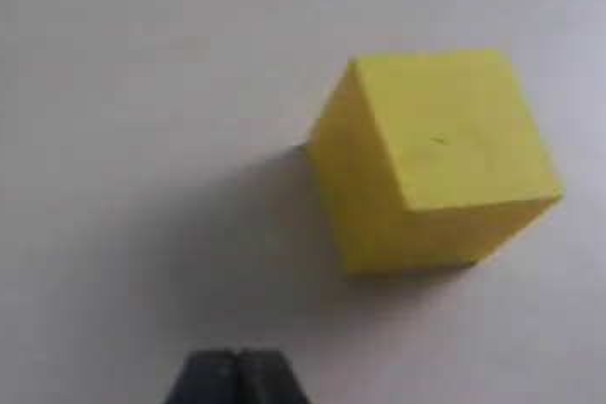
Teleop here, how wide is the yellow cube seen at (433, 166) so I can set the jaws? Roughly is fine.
Just about 8 centimeters.
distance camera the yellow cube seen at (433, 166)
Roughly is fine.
Estimated at 28 centimeters.
